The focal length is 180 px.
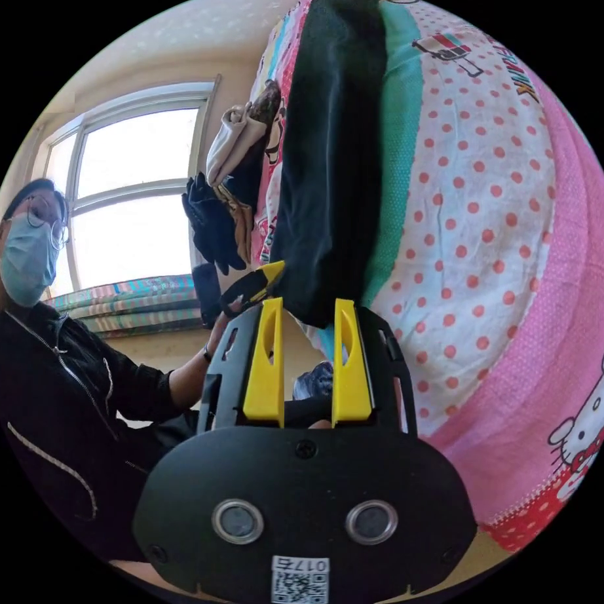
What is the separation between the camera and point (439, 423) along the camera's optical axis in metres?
0.091

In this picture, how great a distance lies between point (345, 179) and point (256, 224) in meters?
0.419

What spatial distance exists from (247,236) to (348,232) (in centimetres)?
50.5

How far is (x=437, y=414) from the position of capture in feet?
0.308

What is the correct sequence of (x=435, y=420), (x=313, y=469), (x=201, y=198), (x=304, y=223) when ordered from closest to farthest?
(x=313, y=469) < (x=435, y=420) < (x=304, y=223) < (x=201, y=198)

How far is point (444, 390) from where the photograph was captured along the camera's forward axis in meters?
0.093

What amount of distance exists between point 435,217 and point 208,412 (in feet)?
0.566

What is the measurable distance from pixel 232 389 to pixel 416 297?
0.133 meters

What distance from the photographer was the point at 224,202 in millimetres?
513

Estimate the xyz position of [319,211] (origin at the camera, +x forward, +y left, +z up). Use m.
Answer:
(0.179, -0.018, 0.094)

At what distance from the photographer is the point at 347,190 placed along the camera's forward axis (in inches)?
5.36

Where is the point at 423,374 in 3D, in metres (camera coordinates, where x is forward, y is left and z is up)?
(0.110, -0.089, -0.052)

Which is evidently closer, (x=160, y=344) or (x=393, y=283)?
(x=393, y=283)

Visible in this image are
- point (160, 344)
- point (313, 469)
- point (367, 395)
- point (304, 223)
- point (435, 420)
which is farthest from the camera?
point (160, 344)

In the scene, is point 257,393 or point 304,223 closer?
point 257,393

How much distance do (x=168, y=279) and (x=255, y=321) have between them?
1511mm

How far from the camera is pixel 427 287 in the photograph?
0.116 meters

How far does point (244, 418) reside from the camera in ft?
0.193

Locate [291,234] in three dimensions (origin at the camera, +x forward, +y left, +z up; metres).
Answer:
(0.234, 0.014, 0.090)

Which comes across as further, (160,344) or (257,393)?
(160,344)

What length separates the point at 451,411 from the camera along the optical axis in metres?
0.085

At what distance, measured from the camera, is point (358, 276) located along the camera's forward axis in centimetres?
16.0

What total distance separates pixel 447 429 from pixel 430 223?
147mm
